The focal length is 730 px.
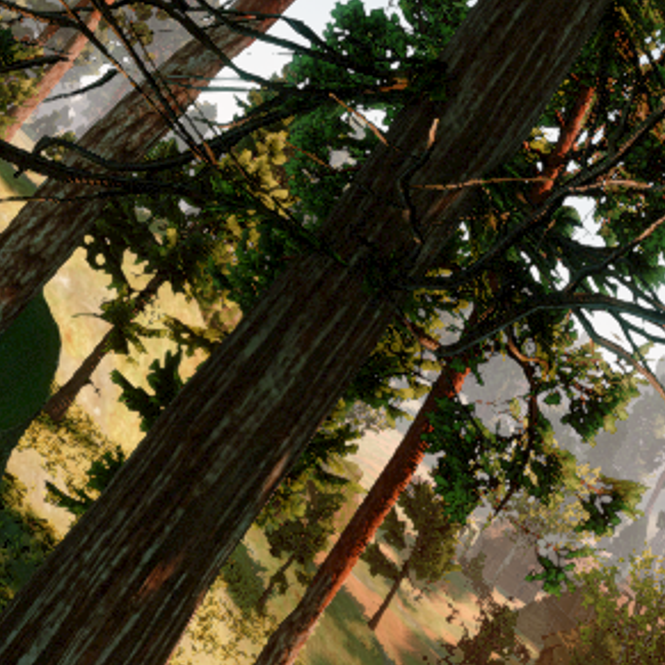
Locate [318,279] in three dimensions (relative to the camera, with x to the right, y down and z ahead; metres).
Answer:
(-0.08, -0.58, 7.74)

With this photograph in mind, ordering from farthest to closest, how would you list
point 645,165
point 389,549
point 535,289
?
1. point 389,549
2. point 535,289
3. point 645,165

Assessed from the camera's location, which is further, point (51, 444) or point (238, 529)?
point (51, 444)

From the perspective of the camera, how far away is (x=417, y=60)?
25.5ft

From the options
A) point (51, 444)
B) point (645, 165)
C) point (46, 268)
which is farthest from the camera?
point (51, 444)

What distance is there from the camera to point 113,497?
25.6ft

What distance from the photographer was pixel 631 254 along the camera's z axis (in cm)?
1338

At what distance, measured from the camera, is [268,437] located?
25.1 ft

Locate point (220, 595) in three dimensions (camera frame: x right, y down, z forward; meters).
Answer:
(-4.35, 11.08, 34.70)

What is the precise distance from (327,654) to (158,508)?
3497 centimetres

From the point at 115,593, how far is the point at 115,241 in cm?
2615

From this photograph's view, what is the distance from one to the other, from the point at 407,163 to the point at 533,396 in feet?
23.5

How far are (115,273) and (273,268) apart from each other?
13.4 meters

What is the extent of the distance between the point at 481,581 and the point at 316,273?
72.3 meters

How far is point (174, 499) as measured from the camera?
7.55 m

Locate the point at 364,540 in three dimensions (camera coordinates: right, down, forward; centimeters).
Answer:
(83, 423, 1596)

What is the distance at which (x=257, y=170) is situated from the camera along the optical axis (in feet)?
97.1

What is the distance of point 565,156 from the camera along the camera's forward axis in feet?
51.4

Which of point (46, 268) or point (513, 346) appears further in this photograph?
point (46, 268)

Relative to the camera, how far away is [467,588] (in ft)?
240

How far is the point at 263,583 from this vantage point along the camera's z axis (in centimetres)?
3934

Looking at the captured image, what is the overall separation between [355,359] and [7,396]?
15.4 meters

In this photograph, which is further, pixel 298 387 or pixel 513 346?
pixel 513 346
